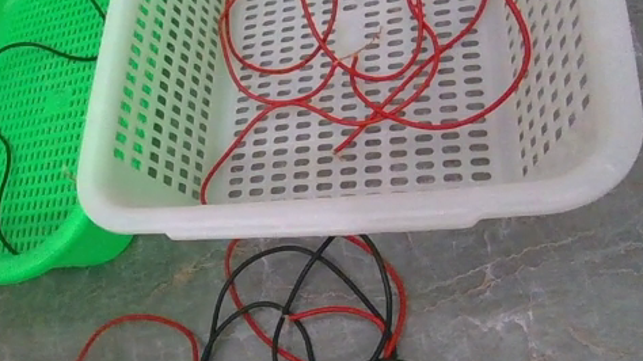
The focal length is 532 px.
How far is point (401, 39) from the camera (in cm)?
36.4
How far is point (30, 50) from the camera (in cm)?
50.8
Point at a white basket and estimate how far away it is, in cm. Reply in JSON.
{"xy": [349, 209], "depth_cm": 23.1}
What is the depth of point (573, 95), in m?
0.238
